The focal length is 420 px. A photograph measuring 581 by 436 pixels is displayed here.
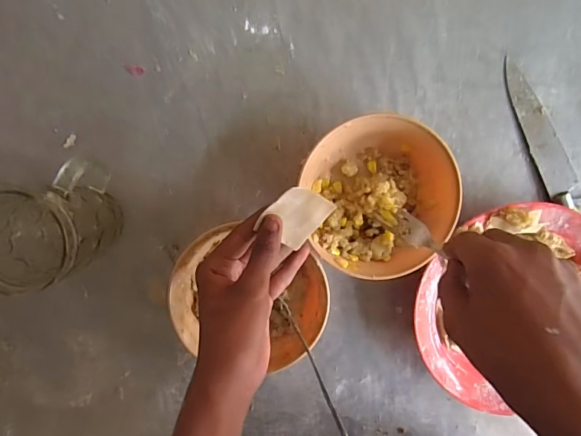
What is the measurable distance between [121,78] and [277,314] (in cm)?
27.4

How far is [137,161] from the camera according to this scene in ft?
1.331

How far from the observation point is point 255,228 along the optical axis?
1.055ft

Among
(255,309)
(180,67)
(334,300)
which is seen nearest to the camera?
(255,309)

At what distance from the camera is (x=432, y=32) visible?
1.292 feet

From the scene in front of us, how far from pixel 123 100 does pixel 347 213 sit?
0.242 meters

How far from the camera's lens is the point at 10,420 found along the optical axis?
0.441 metres

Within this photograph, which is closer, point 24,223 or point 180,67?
point 24,223

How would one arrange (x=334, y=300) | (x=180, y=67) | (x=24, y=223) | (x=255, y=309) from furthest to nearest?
(x=334, y=300) > (x=180, y=67) > (x=24, y=223) > (x=255, y=309)

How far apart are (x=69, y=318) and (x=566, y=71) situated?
0.552m

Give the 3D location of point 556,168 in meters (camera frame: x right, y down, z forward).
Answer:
(0.263, -0.049, 0.411)

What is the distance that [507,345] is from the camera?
229 millimetres

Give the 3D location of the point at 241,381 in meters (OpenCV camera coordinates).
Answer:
(-0.035, 0.117, 0.299)

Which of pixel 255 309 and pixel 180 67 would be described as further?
pixel 180 67

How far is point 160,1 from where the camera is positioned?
385 mm

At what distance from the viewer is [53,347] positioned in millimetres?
433

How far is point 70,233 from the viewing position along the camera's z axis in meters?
0.296

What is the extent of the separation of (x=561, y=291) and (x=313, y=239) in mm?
200

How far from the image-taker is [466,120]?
0.407m

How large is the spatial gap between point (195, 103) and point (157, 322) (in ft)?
0.746

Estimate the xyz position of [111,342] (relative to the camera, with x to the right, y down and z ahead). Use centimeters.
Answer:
(-18.7, 13.0, 43.3)

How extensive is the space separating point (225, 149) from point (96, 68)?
0.466ft

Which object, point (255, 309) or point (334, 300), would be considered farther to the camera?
point (334, 300)
